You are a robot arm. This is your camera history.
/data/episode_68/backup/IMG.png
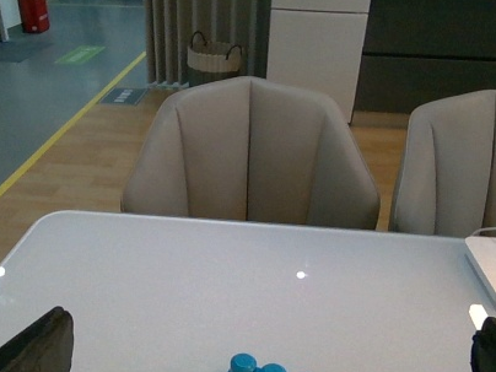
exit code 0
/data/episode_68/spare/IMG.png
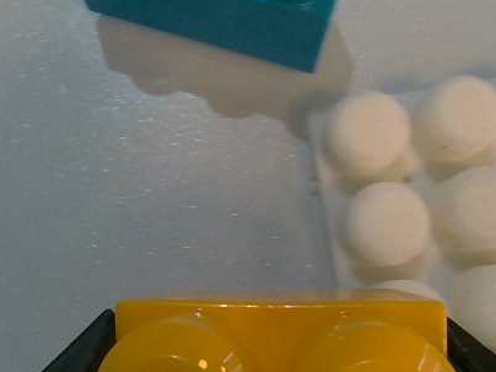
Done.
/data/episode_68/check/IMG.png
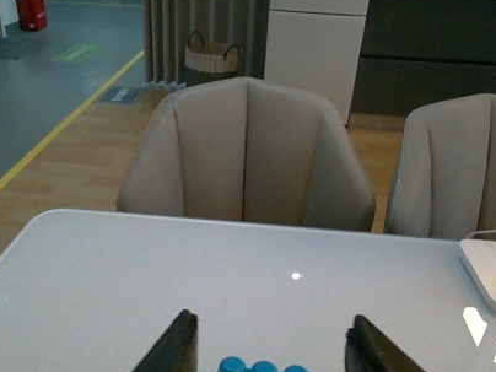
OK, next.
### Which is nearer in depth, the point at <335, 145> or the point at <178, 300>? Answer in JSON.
{"estimate": "point at <178, 300>"}

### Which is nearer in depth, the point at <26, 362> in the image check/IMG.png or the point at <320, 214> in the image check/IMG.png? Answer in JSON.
{"estimate": "point at <26, 362> in the image check/IMG.png"}

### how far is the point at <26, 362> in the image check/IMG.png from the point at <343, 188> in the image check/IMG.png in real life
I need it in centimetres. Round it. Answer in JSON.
{"estimate_cm": 60}

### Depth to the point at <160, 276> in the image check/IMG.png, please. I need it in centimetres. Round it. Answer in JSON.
{"estimate_cm": 70}

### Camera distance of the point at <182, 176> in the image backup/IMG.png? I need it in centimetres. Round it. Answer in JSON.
{"estimate_cm": 93}

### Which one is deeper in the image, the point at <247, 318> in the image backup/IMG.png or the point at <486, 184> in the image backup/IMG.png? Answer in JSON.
{"estimate": "point at <486, 184> in the image backup/IMG.png"}

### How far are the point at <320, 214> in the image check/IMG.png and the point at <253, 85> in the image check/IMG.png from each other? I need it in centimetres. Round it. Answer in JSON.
{"estimate_cm": 27}

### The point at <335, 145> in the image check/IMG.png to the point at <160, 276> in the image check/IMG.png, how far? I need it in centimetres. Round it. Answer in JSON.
{"estimate_cm": 41}

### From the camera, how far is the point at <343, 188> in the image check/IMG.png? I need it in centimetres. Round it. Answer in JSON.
{"estimate_cm": 91}

